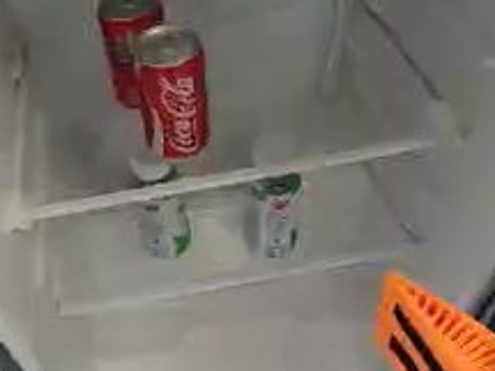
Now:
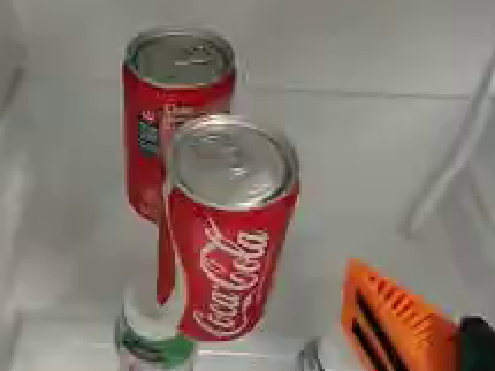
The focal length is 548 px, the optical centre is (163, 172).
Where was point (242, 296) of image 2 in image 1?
[191, 120]
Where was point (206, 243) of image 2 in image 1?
[161, 89]
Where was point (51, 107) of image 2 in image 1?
[51, 66]
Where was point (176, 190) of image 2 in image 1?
[141, 67]
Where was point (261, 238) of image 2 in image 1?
[189, 80]
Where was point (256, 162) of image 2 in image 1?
[178, 44]
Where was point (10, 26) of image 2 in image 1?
[14, 15]
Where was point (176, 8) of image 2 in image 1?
out of view
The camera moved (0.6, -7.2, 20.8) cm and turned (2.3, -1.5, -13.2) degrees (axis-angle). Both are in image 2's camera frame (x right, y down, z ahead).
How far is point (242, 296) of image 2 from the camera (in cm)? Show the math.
Match in image 1: (191, 120)
Lens distortion: small
Corrected for the turn = (191, 120) rotated by (-2.3, 1.5, 13.2) degrees = (214, 151)
Shift in y = 151 − 296 = -145 px
Pixels from centre = 151 − 172 = -21 px
Depth = (focal length × move down − pixels from centre × move ahead) ÷ shift = (548 × (-7.2) − (-21) × 20.8) ÷ (-145) = (-3945.6 − (-436.8)) ÷ (-145) = -3508.8 ÷ (-145) = 24.2 cm
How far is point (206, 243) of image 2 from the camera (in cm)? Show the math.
Match in image 1: (161, 89)
Lens distortion: small
Corrected for the turn = (161, 89) rotated by (-2.3, 1.5, 13.2) degrees = (192, 115)
Shift in y = 115 − 243 = -128 px
Pixels from centre = 115 − 172 = -57 px
Depth = (focal length × move down − pixels from centre × move ahead) ÷ shift = (548 × (-7.2) − (-57) × 20.8) ÷ (-128) = (-3945.6 − (-1185.6)) ÷ (-128) = -2760 ÷ (-128) = 21.6 cm
